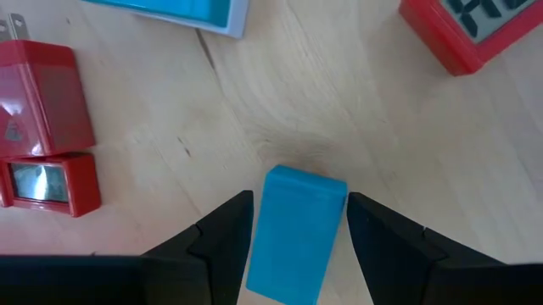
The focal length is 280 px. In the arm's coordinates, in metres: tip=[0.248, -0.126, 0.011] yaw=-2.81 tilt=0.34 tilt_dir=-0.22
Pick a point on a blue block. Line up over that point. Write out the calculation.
Blue block: pixel (294, 233)
Spot straight below the gripper: (299, 202)
Gap right in the image ~ -0.001 m
Gap up in the image ~ -0.013 m
Image right, in the arm's axes = (cos(yaw), sin(yaw)) = (cos(-2.81), sin(-2.81)) = (-0.946, -0.326)
Image up, in the arm's axes = (-sin(yaw), cos(yaw)) = (0.326, -0.946)
Move = gap right * image right + gap up * image up = -0.001 * (-0.946, -0.326) + (-0.013) * (0.326, -0.946) = (-0.003, 0.013) m
New position = tip + move = (0.248, -0.126) + (-0.003, 0.013) = (0.245, -0.113) m
Distance to move = sqrt((-0.003)**2 + 0.013**2) = 0.013 m
Lined up already (within 0.02 m)? 0.013 < 0.02, so yes
